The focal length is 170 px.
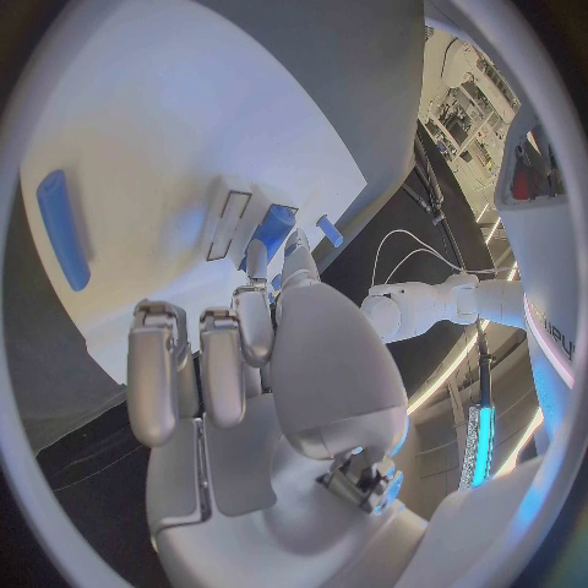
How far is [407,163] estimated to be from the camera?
35.4cm

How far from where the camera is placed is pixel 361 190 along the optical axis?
273 mm

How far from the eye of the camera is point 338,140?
0.127 m

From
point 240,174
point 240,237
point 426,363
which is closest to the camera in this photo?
point 240,174

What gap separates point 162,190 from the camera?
6.6cm

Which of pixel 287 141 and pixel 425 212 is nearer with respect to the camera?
pixel 287 141

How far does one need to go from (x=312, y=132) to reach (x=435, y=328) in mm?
1211

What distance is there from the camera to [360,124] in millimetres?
126

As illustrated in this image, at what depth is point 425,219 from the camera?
51.1 centimetres

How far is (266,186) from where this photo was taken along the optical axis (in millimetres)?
120

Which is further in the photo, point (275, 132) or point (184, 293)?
point (184, 293)

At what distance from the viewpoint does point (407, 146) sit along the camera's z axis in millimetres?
250

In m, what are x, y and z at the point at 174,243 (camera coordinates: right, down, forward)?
(-0.078, -0.028, 0.096)

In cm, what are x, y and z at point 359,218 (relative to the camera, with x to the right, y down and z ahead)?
(21.3, -17.9, 44.6)

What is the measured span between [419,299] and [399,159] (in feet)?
0.870

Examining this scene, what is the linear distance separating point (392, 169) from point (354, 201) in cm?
14.5

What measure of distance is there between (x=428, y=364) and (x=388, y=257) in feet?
2.574

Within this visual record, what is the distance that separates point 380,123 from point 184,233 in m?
0.230

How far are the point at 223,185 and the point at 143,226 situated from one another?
2.02 inches

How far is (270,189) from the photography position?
124mm

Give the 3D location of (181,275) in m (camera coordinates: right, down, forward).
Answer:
(-0.091, -0.013, 0.124)

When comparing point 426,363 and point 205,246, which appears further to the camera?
point 426,363

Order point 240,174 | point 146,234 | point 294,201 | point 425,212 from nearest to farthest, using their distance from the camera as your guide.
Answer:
1. point 146,234
2. point 240,174
3. point 294,201
4. point 425,212
